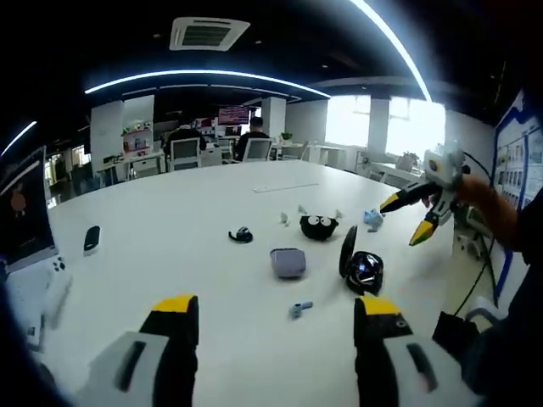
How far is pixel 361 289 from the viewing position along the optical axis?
0.677 feet

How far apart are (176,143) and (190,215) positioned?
7.543 feet

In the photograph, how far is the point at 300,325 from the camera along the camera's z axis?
0.172 meters

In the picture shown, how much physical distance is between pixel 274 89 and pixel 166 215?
6141 millimetres

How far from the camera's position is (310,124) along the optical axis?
5740 mm

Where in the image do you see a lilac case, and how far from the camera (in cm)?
(288, 261), 23.8 cm

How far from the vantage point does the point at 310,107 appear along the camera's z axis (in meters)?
5.548

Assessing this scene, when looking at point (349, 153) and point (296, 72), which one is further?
point (349, 153)

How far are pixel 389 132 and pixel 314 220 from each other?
5.048m

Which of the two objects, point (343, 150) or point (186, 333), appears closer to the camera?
point (186, 333)

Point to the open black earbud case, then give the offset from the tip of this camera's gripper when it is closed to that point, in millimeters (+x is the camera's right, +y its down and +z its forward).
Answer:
[362, 268], offset (130, 28, 108)

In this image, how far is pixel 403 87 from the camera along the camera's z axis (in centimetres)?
275.3

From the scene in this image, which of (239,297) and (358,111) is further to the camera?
(358,111)

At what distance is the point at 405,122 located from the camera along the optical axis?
3.283 metres

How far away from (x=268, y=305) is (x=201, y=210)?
32.0 centimetres

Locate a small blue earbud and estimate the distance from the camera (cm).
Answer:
(299, 309), 18.1 cm

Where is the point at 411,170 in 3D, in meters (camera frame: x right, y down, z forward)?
(1.843, -0.602, 1.878)

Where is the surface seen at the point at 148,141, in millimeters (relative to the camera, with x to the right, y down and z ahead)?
(-2612, -1508, 2740)

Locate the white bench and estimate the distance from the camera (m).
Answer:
[170, 213], 0.410 m

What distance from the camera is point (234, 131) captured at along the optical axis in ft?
10.053

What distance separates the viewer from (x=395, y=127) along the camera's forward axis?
139.90 inches

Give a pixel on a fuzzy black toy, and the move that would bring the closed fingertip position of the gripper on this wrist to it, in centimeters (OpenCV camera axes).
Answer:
[318, 226], offset (8.2, -2.8, 20.3)
